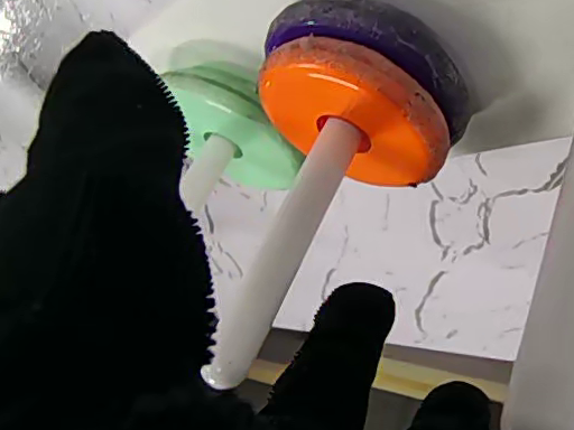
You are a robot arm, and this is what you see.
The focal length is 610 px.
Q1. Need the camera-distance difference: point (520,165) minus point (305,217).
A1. The depth of point (520,165) exceeds that of point (305,217) by 3.4in.

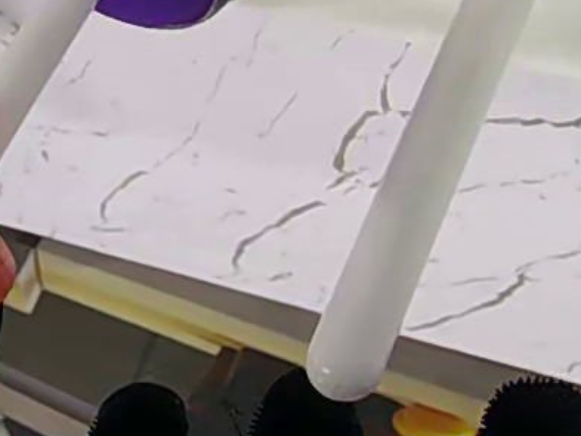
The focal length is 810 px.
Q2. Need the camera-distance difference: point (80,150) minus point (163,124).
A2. The depth of point (80,150) exceeds that of point (163,124) by 2.4in.

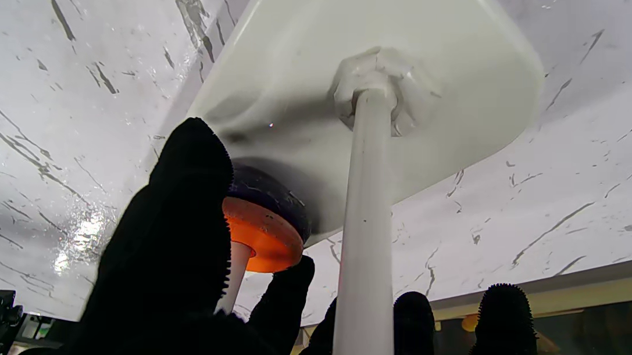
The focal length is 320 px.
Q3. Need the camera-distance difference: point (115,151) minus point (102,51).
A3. The depth of point (115,151) exceeds that of point (102,51) by 2.0in.

